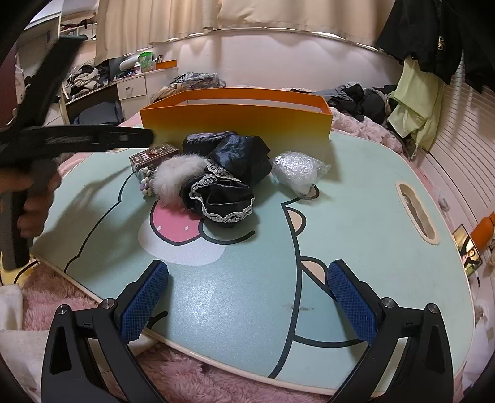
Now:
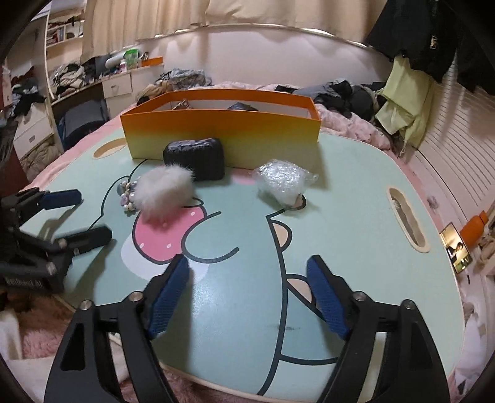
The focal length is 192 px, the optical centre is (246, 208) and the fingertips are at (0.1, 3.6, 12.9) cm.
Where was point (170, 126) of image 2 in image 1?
[187, 120]
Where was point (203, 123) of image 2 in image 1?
[220, 118]
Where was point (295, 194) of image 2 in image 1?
[309, 183]
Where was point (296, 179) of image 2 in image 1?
[309, 168]
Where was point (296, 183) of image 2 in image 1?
[310, 172]
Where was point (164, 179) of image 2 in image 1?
[184, 166]
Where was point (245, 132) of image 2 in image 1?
[262, 125]
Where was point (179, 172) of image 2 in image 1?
[198, 160]
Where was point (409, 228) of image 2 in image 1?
[419, 222]
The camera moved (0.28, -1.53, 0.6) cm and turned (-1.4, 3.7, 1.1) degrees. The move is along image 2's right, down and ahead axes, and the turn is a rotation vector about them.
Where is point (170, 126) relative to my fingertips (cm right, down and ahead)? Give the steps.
Match in image 1: (187, 120)
Lens distortion: too large to triangulate
Depth by eye ≈ 18.5 cm
Right of the camera ≈ -8.4 cm
Down from the camera ≈ -9.0 cm
Offset = (right, down, depth) − fingertips = (-8.4, -9.0, 18.5) − (0.1, 3.6, 12.9) = (-8.5, -12.6, 5.6) cm
If I closed now, would that point be between the fingertips? no
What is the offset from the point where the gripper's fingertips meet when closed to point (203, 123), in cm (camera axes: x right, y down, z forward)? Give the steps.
Match in image 1: (220, 118)
Lens distortion: too large to triangulate
Depth by eye ≈ 17.6 cm
Right of the camera ≈ -4.4 cm
Down from the camera ≈ -8.5 cm
Offset = (right, down, depth) − fingertips = (-4.4, -8.5, 17.6) − (0.1, 3.6, 12.9) = (-4.5, -12.1, 4.7) cm
If I closed now, would that point be between the fingertips? no
